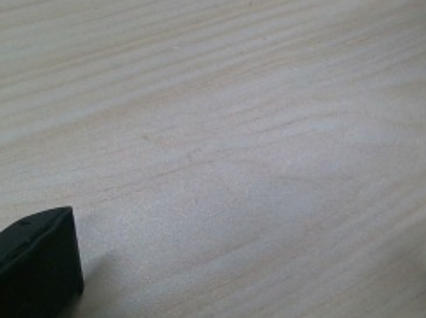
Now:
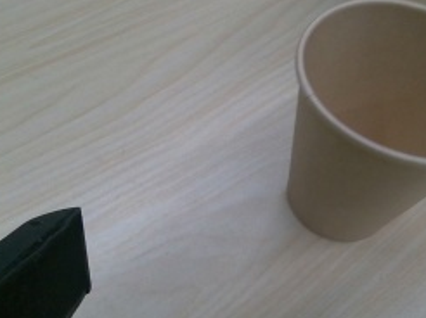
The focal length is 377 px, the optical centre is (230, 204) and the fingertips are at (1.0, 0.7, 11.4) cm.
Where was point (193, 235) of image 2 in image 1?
[350, 113]
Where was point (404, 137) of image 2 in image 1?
out of view
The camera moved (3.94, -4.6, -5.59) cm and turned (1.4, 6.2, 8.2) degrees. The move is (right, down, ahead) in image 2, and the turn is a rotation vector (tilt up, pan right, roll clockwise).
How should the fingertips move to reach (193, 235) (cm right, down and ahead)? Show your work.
Same point in image 1: (350, 113)
Lens distortion: small
Corrected for the turn = (350, 113) rotated by (-1.4, -6.2, -8.2) degrees = (293, 112)
Shift in y = 112 - 235 = -123 px
Pixels from centre = 112 - 204 = -92 px
Depth = (focal length * move down - pixels from centre * move ahead) / shift = (377 * (-4.6) - (-92) * (-5.59)) / (-123) = (-1734.2 - 514.28) / (-123) = -2248.48 / (-123) = 18.3 cm
Right of the camera = (x - centre x) * depth / focal length = (193 - 230) * 18.3 / 377 = -1.8 cm
Down from the camera = (y - centre y) * depth / focal length = (235 - 204) * 18.3 / 377 = 1.5 cm
From the fingertips = (right, down, depth) - fingertips = (-1.8, 1.5, 18.3) - (1.0, 0.7, 11.4) = (-2.8, 0.8, 6.9) cm
Would the fingertips close on that exact spot? no
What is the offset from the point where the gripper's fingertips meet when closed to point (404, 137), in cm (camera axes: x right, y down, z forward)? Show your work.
Same point in image 1: out of view, so can't triangulate
Depth ≈ 17.6 cm
Right of the camera = (x - centre x) * depth / focal length = (404 - 230) * 17.6 / 377 = 8.1 cm
Down from the camera = (y - centre y) * depth / focal length = (137 - 204) * 17.6 / 377 = -3.1 cm
From the fingertips = (right, down, depth) - fingertips = (8.1, -3.1, 17.6) - (1.0, 0.7, 11.4) = (7.1, -3.8, 6.2) cm
Would the fingertips close on that exact spot? no
